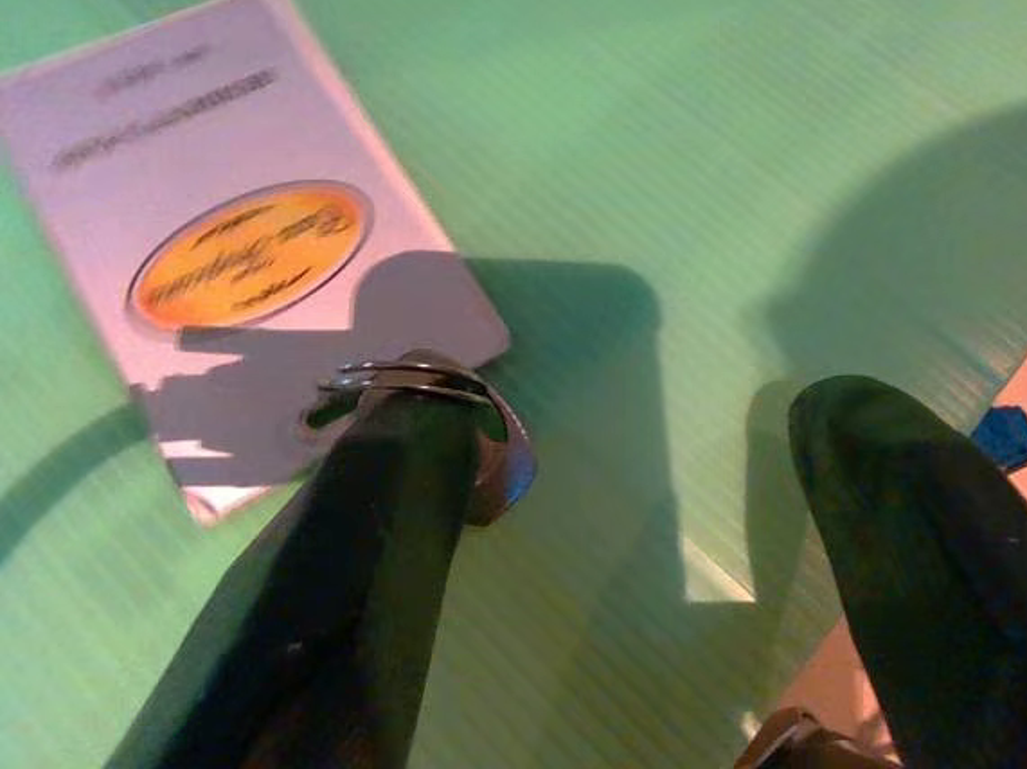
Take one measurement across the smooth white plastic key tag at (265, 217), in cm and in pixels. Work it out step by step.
Actual size ≈ 5.5 cm
Opposite edges: (87, 310), (390, 152)
Size in pixels = √((390 - 87)² + (310 - 152)²) = 342 px
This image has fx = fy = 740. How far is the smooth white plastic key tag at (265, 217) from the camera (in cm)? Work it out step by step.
Depth = focal length · actual size / size in pixels = 740 · 5.5 / 342 = 11.9 cm
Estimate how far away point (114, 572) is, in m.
0.10
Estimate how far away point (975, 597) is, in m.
0.06
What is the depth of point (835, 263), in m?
0.14
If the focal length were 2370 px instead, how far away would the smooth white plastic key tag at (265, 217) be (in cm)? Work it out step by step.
Depth = focal length · actual size / size in pixels = 2370 · 5.5 / 342 = 38.1 cm
